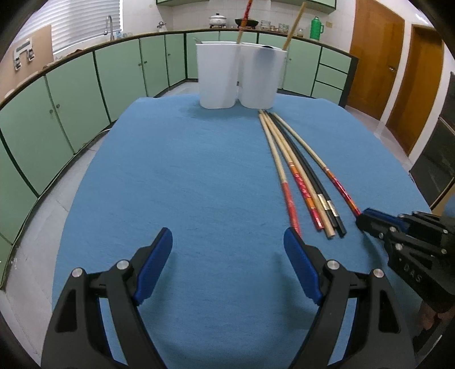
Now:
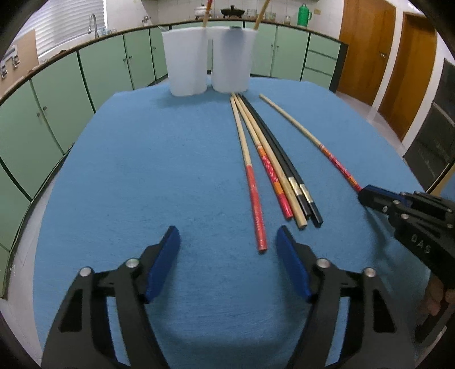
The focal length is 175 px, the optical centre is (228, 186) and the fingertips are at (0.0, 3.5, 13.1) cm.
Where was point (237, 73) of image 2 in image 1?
[265, 90]
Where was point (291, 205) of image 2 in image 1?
[322, 218]
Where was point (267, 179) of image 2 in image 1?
[300, 195]
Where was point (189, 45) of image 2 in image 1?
[223, 60]
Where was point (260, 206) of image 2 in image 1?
[297, 219]
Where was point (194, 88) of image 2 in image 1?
[222, 102]
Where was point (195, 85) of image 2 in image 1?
[224, 99]
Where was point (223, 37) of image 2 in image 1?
[256, 55]
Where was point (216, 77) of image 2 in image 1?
[244, 92]
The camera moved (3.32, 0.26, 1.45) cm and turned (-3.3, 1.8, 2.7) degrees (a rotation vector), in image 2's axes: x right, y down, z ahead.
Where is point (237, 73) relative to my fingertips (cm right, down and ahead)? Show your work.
Same point in image 1: (265, 90)
Lens distortion: too large to triangulate
Depth ≈ 24.8 cm
Right of the camera ≈ 1.5 cm
Down from the camera ≈ -18.9 cm
Offset = (right, down, depth) − fingertips = (1.5, -18.9, 24.8) − (0.0, 3.5, 13.1) = (1.5, -22.4, 11.7) cm
Between the fingers? no
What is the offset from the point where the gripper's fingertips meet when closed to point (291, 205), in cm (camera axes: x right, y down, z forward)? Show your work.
Same point in image 1: (322, 218)
Lens distortion: too large to triangulate
Depth ≈ 13.7 cm
Right of the camera ≈ 5.2 cm
Down from the camera ≈ 1.5 cm
Offset = (right, down, depth) − fingertips = (5.2, 1.5, 13.7) − (0.0, 3.5, 13.1) = (5.2, -2.0, 0.6) cm
Between the fingers? no
